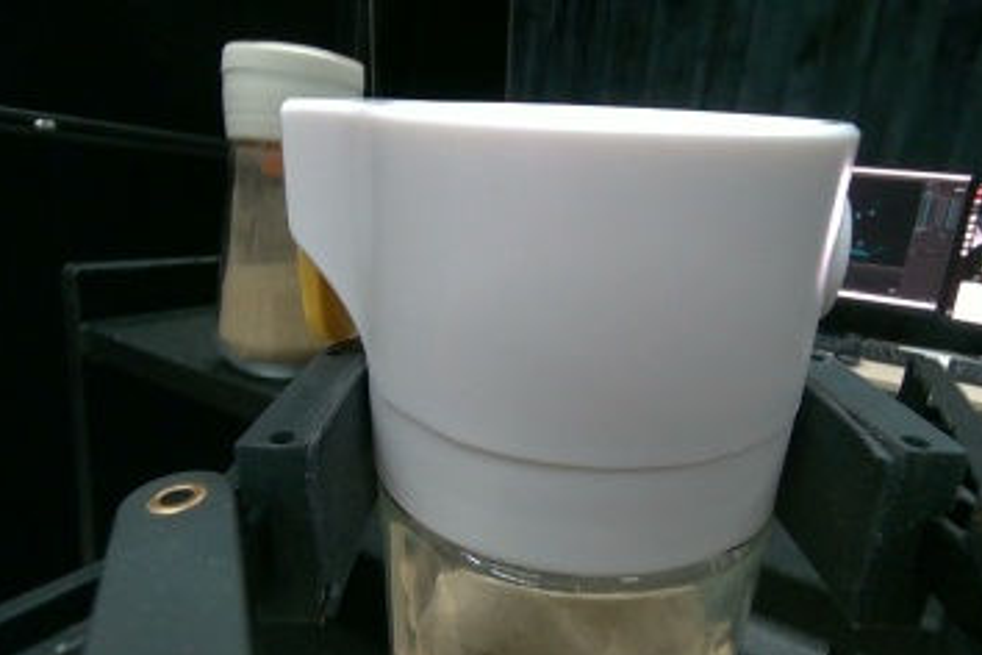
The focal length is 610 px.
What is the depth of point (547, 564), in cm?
7.0
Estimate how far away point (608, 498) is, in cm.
6.7
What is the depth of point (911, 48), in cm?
160.6
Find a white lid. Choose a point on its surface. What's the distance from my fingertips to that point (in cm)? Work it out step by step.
Where the fingertips would meet: at (562, 367), depth ≈ 11.2 cm
White lid: at (273, 70), depth ≈ 22.7 cm
Ahead = object depth - fingertip depth = 22.7 - 11.2 = 11.5 cm
Right of the fingertips ≈ -10.0 cm
Down from the fingertips ≈ -10.6 cm
Total distance = sqrt(ahead^2 + right^2 + down^2) = sqrt(11.5^2 + (-10.0)^2 + (-10.6)^2) = 18.6 cm
